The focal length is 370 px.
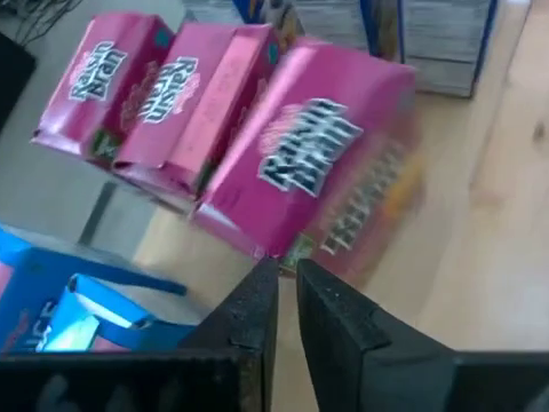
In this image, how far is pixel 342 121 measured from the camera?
0.12m

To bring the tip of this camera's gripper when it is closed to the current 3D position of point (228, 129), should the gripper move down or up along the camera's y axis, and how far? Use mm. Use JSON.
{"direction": "up", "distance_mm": 47}

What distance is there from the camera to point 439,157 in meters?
0.22

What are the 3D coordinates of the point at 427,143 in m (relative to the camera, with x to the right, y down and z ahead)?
(0.092, -0.038, 0.229)

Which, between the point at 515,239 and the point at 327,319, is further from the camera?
the point at 515,239

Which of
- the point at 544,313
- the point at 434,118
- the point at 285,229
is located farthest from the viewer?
the point at 544,313

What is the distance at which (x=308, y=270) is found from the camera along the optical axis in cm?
9.5

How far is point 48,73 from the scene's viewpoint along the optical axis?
209.4cm

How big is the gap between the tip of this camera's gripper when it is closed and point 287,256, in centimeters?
0.9

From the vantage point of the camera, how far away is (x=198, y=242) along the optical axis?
0.26 metres

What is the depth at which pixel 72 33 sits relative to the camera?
213.6 centimetres

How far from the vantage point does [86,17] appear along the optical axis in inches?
84.29

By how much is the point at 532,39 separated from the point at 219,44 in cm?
37.9

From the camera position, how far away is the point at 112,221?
1.59 metres

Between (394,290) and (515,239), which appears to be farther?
(515,239)

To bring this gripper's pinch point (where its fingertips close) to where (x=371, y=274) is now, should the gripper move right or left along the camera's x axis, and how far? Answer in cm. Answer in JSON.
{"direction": "right", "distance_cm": 5.1}

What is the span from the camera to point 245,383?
0.04 metres

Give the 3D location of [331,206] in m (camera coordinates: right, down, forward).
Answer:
(0.019, 0.000, 0.125)

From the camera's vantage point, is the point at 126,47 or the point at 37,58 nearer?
the point at 126,47

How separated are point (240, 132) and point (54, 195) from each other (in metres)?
1.96

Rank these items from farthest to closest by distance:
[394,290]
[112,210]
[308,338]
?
[112,210] > [394,290] > [308,338]

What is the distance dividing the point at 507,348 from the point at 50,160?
208.5 cm

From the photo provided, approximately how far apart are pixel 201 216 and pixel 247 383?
0.10 m

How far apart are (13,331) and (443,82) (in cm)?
25.1

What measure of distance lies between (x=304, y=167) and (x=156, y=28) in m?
0.10

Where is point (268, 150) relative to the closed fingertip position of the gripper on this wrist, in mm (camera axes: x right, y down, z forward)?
(-6, -38, 11)

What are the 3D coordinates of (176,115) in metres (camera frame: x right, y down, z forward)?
(-0.035, -0.033, 0.132)
